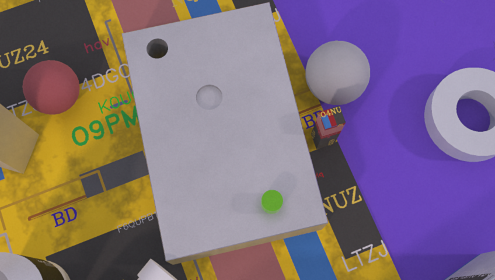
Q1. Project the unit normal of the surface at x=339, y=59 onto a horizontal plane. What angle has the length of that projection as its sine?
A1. 7 degrees

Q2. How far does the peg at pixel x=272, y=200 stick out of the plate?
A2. 12 mm

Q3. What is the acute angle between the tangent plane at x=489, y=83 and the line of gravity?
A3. 90 degrees

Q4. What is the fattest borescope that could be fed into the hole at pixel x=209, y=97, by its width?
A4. 19 mm

